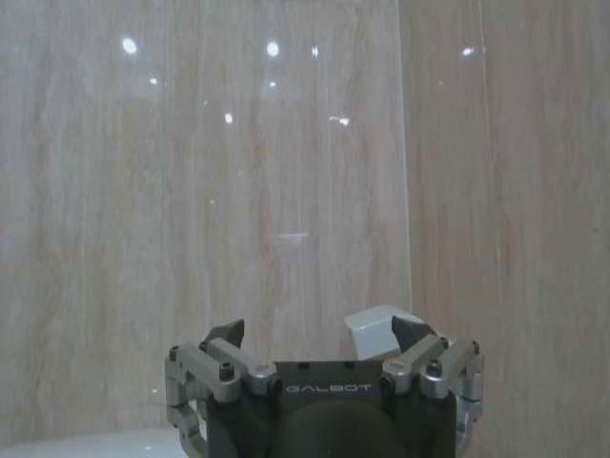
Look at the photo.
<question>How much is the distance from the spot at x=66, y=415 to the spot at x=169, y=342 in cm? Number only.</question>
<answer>18.8</answer>
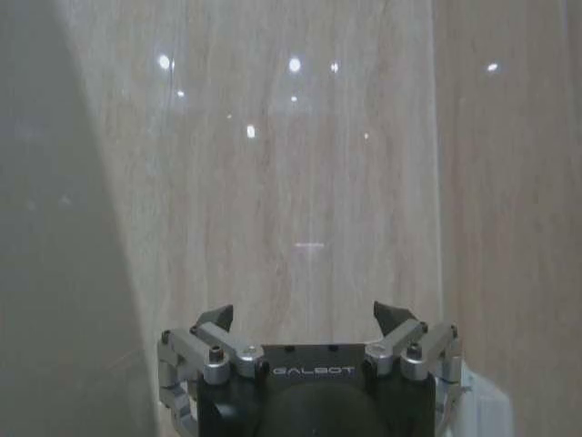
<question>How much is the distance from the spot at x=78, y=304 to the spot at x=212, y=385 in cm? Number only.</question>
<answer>49.7</answer>
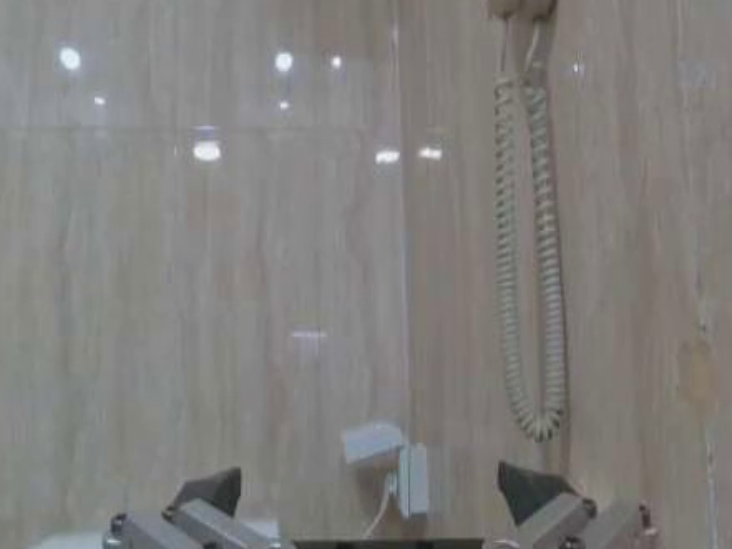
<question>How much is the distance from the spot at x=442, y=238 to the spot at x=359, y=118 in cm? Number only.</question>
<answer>37.4</answer>
